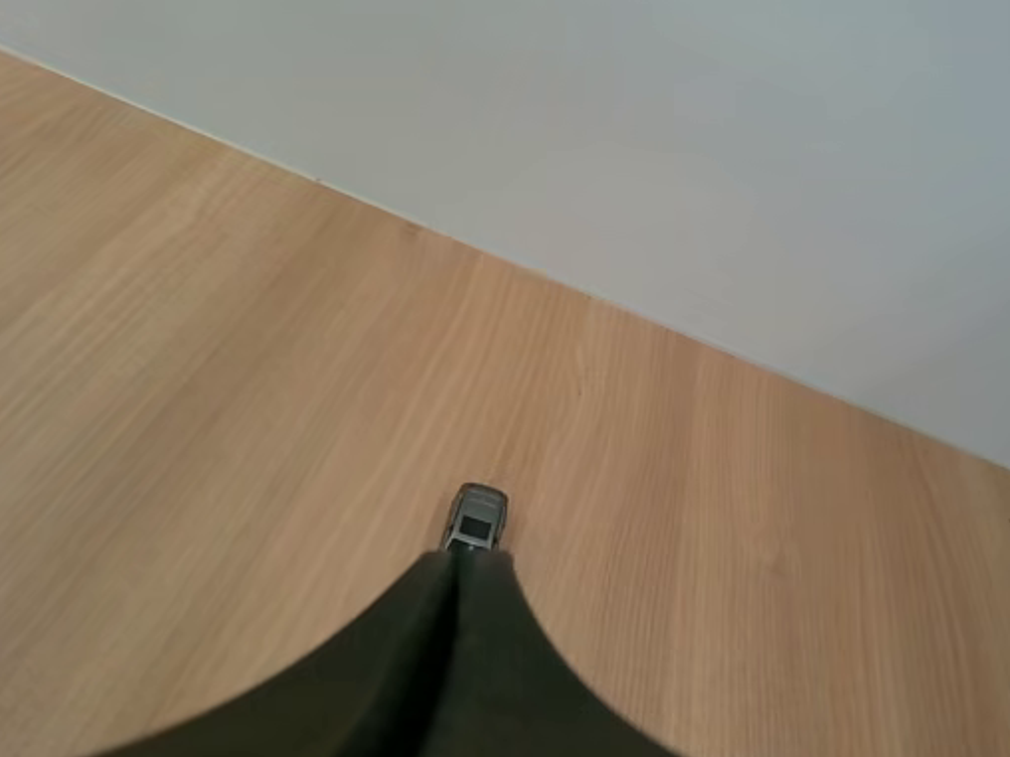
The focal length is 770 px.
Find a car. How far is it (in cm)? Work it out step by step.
Position in the image: (478, 513)
Opposite edges: (449, 513), (503, 528)
Apparent size = sqrt((503 - 449)**2 + (528 - 513)**2) = 56 px
True size ~ 2.5 cm
Depth = focal length * true size / apparent size = 770 * 2.5 / 56 = 34.4 cm
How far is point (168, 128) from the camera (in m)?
0.498
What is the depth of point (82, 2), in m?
0.470
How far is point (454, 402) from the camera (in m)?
0.420
